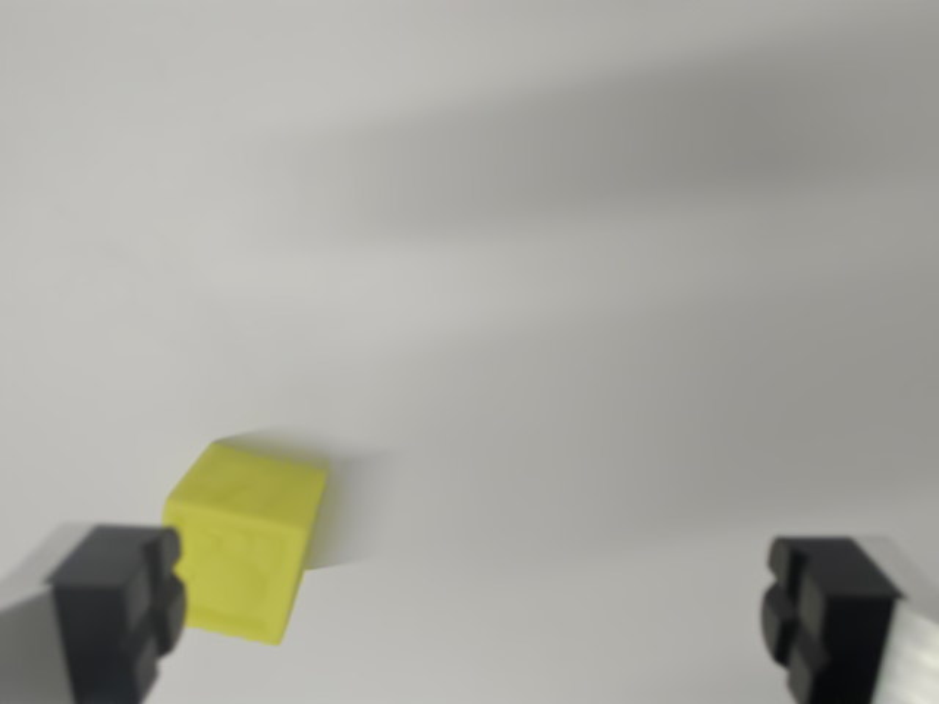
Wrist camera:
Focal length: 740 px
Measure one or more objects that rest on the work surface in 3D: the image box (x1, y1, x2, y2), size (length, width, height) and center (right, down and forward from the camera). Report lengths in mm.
yellow cube: [163, 443, 329, 644], [54, 54, 55], [-91, 76, 313] mm

